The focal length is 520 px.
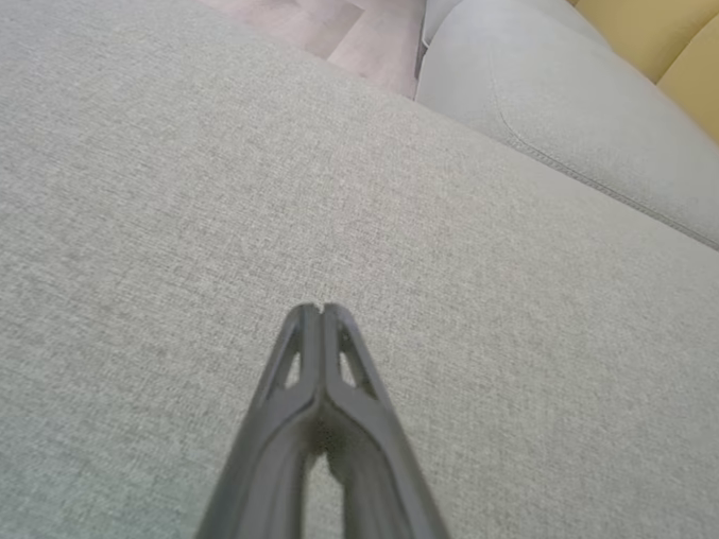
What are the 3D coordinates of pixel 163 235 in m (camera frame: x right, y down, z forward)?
(-0.069, -0.012, 0.179)

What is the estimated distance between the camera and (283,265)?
19.2 centimetres

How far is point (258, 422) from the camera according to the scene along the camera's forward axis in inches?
2.89

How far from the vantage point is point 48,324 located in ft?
0.459

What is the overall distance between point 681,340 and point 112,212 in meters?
0.273

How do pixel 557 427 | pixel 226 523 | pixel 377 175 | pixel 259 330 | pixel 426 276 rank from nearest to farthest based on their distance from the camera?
pixel 226 523 → pixel 259 330 → pixel 557 427 → pixel 426 276 → pixel 377 175

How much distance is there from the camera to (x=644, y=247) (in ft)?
1.156

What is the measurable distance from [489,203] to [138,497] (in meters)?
0.238

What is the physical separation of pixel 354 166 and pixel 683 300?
0.673ft

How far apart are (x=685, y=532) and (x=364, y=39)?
189.3cm

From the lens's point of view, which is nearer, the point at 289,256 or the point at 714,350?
the point at 289,256

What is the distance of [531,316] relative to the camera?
9.17 inches

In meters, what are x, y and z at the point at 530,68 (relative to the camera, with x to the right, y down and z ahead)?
(0.255, -0.302, 0.804)

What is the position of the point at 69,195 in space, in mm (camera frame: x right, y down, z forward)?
(-101, -26, 174)

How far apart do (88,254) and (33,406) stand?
0.179ft

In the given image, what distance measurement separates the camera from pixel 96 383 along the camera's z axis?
135 millimetres

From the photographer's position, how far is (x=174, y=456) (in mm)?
131

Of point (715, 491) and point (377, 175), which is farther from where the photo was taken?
point (377, 175)

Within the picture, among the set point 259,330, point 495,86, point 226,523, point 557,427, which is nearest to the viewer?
point 226,523

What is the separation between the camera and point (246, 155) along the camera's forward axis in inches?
9.22

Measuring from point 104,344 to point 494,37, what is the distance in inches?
38.89

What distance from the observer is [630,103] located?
33.93 inches

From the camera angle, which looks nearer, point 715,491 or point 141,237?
point 141,237
